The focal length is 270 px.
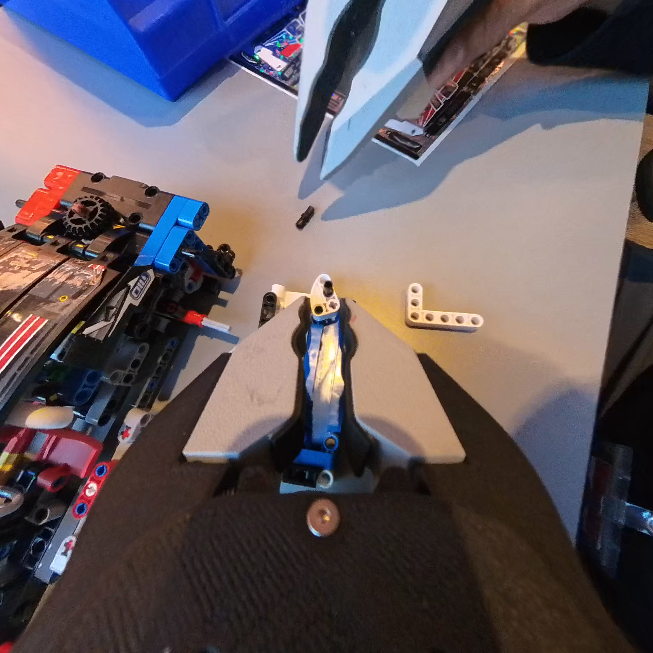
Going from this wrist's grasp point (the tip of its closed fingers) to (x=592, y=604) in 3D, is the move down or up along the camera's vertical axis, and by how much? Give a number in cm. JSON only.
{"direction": "down", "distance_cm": 5.8}

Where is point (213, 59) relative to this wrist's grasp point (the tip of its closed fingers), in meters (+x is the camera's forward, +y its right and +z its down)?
(0.067, -0.090, -0.199)

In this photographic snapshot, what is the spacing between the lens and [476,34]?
0.13 meters

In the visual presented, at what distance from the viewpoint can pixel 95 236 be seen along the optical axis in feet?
0.41

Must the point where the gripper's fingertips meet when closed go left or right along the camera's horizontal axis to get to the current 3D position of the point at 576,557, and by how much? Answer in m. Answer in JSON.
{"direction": "right", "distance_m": 0.044}

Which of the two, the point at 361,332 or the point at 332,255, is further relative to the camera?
the point at 332,255

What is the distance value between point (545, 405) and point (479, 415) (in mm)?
100

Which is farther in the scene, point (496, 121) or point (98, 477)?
point (496, 121)

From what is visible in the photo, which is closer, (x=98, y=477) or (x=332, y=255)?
(x=98, y=477)

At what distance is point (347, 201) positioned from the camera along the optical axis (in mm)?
184

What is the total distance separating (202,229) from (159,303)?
2.78 inches

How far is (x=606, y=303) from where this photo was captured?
15.4 cm

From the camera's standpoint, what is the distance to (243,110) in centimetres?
21.4

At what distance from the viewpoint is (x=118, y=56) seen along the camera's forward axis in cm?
20.7

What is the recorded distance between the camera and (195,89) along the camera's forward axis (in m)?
0.23

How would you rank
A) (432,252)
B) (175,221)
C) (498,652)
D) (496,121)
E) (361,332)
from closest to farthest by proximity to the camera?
(498,652), (361,332), (175,221), (432,252), (496,121)

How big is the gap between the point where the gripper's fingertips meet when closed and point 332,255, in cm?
3.7

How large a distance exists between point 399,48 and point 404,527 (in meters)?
0.17

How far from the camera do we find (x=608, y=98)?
19.4cm

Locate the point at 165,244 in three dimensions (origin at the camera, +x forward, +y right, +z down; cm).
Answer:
(12.7, -7.5, -3.8)

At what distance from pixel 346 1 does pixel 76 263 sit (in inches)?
6.41

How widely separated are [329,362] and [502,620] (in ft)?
0.36

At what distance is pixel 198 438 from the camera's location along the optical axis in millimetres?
67

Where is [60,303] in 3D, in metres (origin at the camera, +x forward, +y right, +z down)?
(0.101, -0.098, -0.008)

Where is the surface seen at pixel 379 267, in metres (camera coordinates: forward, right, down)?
(0.169, 0.032, -0.037)

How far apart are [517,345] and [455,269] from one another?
0.178ft

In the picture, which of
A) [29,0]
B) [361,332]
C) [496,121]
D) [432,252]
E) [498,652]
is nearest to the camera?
[498,652]
